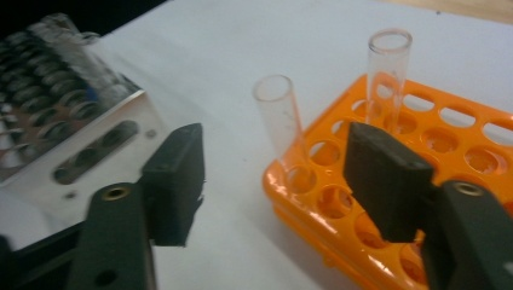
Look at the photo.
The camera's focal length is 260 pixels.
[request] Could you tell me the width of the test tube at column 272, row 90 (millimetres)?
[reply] 15 millimetres.
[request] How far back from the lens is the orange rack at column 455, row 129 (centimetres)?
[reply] 14.7 centimetres.
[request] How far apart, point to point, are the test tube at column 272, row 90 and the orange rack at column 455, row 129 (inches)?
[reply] 4.6 inches.
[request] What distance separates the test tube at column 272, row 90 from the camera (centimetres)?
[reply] 10.1 centimetres.
